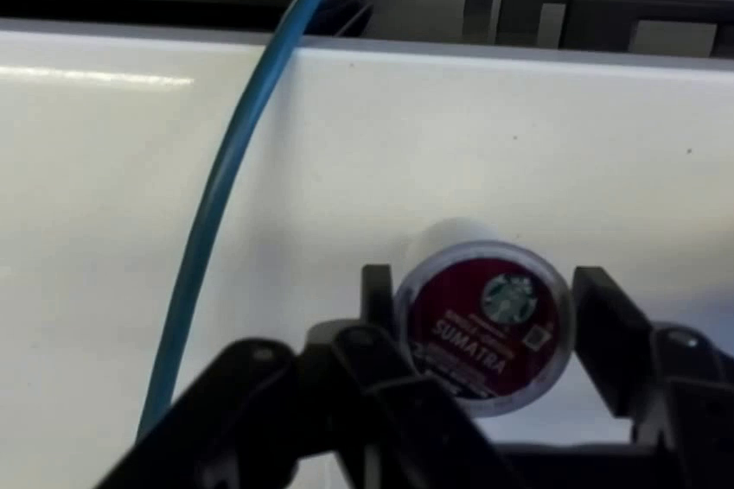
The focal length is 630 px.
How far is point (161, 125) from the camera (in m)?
0.23
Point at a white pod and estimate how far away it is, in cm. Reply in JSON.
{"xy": [488, 325], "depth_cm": 16.2}
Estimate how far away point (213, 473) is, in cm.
9.0
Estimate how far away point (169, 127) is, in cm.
23.4
